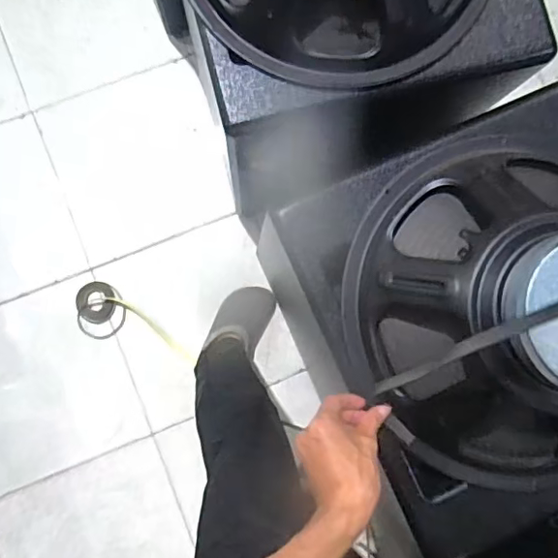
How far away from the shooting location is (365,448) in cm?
52.0

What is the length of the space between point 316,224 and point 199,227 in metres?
0.691

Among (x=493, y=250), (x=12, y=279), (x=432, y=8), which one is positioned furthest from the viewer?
(x=12, y=279)

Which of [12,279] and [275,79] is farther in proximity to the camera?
[12,279]

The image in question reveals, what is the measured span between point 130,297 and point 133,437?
1.011ft

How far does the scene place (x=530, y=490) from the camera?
0.585m

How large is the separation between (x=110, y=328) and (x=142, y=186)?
332 mm

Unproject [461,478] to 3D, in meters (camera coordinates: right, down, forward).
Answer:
(0.189, 0.205, 0.588)

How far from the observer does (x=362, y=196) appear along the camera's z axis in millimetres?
591

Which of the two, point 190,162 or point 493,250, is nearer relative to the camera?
point 493,250

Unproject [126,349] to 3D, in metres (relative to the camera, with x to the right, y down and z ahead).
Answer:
(-0.343, 0.156, 1.244)

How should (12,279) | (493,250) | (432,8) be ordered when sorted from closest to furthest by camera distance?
(493,250) < (432,8) < (12,279)

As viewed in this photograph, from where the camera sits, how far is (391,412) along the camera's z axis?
580mm

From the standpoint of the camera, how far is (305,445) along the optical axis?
524 mm

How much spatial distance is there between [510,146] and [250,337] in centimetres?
75.8

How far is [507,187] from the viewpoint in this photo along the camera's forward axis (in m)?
0.536

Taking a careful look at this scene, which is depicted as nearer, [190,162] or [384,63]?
[384,63]

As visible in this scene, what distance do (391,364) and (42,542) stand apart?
1.035m

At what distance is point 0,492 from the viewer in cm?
120.9

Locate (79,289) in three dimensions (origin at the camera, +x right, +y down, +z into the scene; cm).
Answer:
(-44.6, 2.1, 123.0)

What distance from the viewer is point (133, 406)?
1.246m

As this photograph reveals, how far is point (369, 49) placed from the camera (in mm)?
583

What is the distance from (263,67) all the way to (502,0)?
27.9 centimetres
